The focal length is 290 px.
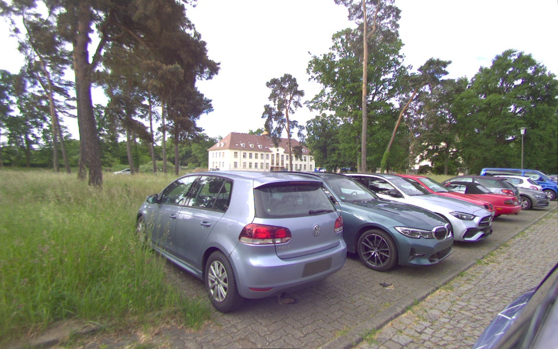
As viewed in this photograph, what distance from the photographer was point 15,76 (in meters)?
6.11

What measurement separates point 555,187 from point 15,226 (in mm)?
25477

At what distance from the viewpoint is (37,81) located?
6445mm

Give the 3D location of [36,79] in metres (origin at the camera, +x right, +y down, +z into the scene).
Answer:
(-5.39, -1.99, 6.51)

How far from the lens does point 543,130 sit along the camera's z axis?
5452 cm

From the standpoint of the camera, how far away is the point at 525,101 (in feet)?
181

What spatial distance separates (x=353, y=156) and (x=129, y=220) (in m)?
52.9

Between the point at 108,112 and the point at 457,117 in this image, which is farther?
the point at 457,117

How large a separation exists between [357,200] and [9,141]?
10547 cm

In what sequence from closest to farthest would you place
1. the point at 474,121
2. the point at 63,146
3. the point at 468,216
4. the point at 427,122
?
1. the point at 468,216
2. the point at 63,146
3. the point at 427,122
4. the point at 474,121

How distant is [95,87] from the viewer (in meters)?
6.02

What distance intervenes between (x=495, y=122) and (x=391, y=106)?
90.0 ft

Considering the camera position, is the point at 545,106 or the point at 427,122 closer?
the point at 427,122

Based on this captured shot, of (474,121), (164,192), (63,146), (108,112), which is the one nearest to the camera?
(164,192)

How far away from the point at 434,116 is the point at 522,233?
141ft

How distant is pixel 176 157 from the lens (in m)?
46.7

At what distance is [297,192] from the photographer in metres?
3.67

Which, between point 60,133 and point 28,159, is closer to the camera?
point 60,133

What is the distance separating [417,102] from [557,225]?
44077mm

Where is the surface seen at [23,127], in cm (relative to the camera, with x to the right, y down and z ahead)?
(-6615, -1097, 7564)

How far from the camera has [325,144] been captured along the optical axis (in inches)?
3115

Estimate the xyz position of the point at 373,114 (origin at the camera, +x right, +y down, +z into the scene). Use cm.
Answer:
(1747, -968, 5127)

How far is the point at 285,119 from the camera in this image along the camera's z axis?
63485 mm
